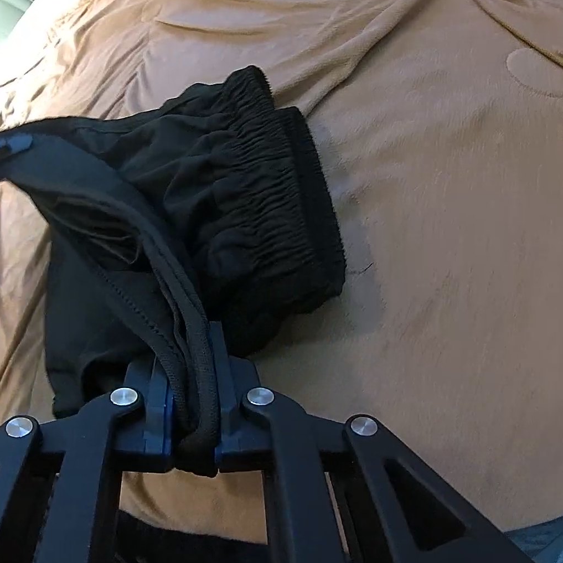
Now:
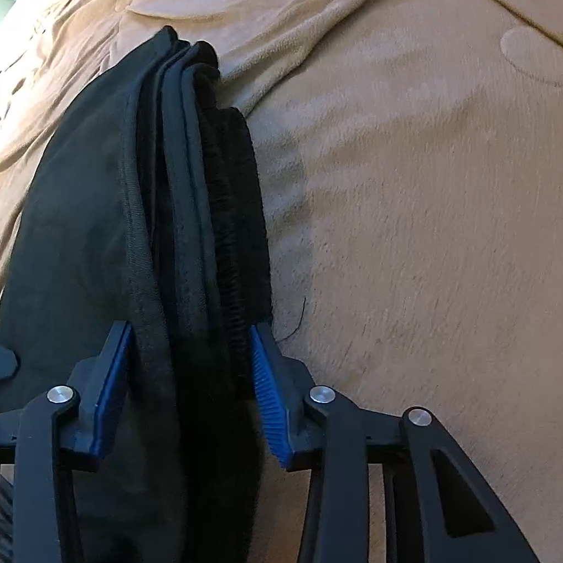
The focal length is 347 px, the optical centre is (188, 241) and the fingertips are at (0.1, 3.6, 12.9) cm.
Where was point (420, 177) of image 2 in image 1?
[448, 168]
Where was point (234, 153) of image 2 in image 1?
[300, 142]
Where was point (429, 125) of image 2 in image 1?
[454, 130]
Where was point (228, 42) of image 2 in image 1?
[274, 54]
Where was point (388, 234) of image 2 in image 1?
[428, 218]
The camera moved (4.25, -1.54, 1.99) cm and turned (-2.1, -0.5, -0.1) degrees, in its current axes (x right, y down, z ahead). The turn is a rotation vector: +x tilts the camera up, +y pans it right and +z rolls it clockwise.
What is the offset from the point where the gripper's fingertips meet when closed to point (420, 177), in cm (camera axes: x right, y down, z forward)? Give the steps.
Same point in image 1: (448, 168)
Lens distortion: too large to triangulate
Estimated depth ~ 11.2 cm
Right of the camera ~ 9.1 cm
Down from the camera ~ -2.5 cm
Offset = (right, down, depth) - fingertips = (9.1, -2.5, 11.2) - (0.1, 3.6, 12.9) = (9.0, -6.1, -1.7) cm
Would the fingertips close on that exact spot? no
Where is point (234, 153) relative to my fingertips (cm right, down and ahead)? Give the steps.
Same point in image 1: (300, 142)
Lens distortion: too large to triangulate
Estimated depth ~ 15.9 cm
Right of the camera ~ 2.2 cm
Down from the camera ~ -4.2 cm
Offset = (right, down, depth) - fingertips = (2.2, -4.2, 15.9) - (0.1, 3.6, 12.9) = (2.1, -7.8, 3.0) cm
Would the fingertips close on that exact spot? no
